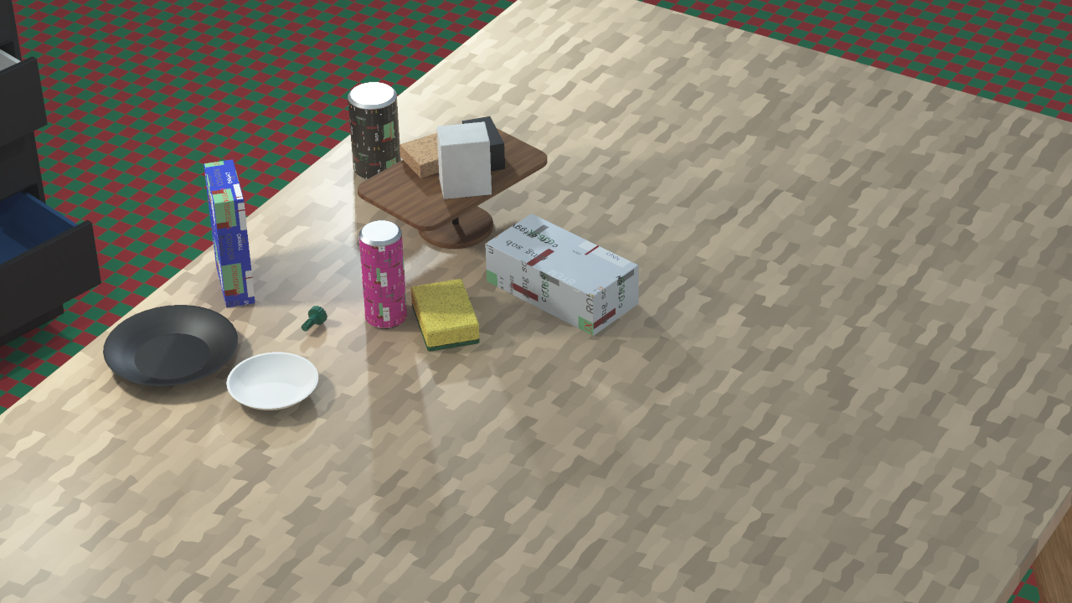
how wide the bowl seen at (x=272, y=380) is? Tell me briefly.

The bowl seen at (x=272, y=380): about 11 centimetres.

How long is the box seen at (x=562, y=274) in reality? Tell me briefly.

around 20 centimetres

Next: overall length of the can seen at (x=383, y=274). Tell me briefly.

Around 14 centimetres, longest side.

Could you tell me how far apart the can seen at (x=383, y=274) and the bowl seen at (x=272, y=380) really are? Tell me briefly.

roughly 19 centimetres

Teleop here, how wide is the box seen at (x=562, y=274) so I can set the jaws? Tell me briefly.

Roughly 11 centimetres.

is the can seen at (x=383, y=274) over 2.4 centimetres wide

yes

Checking: how far is the box seen at (x=562, y=274) from my camera right now? Tell me briefly.

Depth: 304 centimetres.

